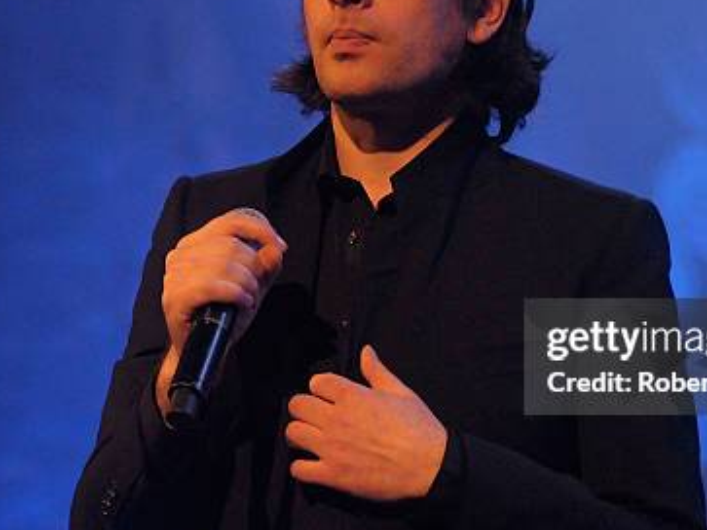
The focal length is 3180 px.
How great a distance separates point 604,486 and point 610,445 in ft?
0.13

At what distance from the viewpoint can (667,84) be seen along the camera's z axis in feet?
14.6

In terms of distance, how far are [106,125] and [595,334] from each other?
1.80m

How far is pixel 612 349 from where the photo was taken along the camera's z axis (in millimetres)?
3089

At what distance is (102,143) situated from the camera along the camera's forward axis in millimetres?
4705

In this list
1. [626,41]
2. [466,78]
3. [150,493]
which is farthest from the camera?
[626,41]

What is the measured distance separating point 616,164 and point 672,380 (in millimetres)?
1410

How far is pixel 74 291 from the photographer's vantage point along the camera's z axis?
4698 mm

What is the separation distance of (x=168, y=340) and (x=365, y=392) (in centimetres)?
44

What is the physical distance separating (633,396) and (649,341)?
0.23 metres

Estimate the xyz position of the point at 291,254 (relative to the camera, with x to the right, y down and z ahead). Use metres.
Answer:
(-0.06, -0.01, 3.00)

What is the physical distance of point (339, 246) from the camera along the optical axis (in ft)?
9.83

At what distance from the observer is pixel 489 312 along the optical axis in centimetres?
291

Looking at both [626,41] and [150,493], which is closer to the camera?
[150,493]

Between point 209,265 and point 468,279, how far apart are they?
1.48 feet

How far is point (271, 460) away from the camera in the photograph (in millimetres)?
2790

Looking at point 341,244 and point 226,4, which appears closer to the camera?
point 341,244

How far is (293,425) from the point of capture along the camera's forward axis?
8.41ft

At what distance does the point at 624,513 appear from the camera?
106 inches

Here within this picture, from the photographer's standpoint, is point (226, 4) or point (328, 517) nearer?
point (328, 517)

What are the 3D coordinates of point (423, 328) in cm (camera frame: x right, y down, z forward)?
(6, 6, 287)

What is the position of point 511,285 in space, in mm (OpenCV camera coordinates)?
(146, 19, 2934)

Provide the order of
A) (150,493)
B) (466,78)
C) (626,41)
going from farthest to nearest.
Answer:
1. (626,41)
2. (466,78)
3. (150,493)
